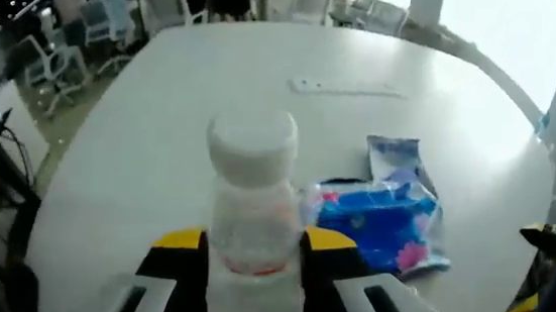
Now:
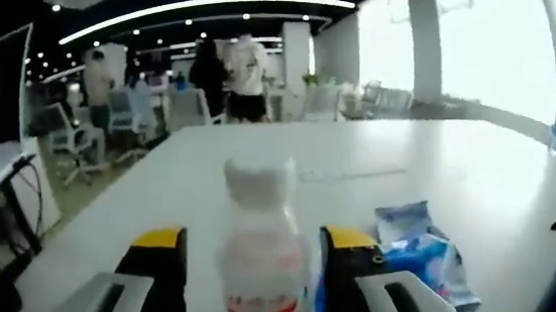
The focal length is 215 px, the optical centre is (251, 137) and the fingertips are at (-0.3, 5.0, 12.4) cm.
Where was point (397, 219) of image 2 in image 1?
[388, 152]
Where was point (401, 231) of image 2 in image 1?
[392, 166]
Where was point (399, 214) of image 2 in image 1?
[390, 147]
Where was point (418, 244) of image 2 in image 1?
[408, 190]
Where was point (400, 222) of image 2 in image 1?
[391, 156]
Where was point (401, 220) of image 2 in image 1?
[392, 154]
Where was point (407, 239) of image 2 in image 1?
[397, 181]
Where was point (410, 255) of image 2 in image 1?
[398, 205]
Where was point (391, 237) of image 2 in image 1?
[382, 171]
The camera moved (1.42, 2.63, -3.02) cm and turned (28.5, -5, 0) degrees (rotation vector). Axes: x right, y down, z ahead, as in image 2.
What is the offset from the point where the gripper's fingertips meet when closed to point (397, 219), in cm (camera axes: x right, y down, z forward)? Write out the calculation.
Same point in image 1: (388, 152)
Lens distortion: too large to triangulate
Depth by eye ≈ 24.9 cm
Right of the camera ≈ 21.8 cm
Down from the camera ≈ 12.2 cm
From the fingertips = (right, down, depth) - fingertips = (21.8, 12.2, 24.9) - (-0.3, 5.0, 12.4) = (22.1, 7.2, 12.5) cm
If I closed now, would that point be between the fingertips? no
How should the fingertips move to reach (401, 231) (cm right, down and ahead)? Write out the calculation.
Same point in image 1: (392, 166)
Lens distortion: too large to triangulate
Depth by eye ≈ 22.7 cm
Right of the camera ≈ 21.2 cm
Down from the camera ≈ 13.3 cm
From the fingertips = (right, down, depth) - fingertips = (21.2, 13.3, 22.7) - (-0.3, 5.0, 12.4) = (21.5, 8.3, 10.3) cm
If I closed now, would that point be between the fingertips? no
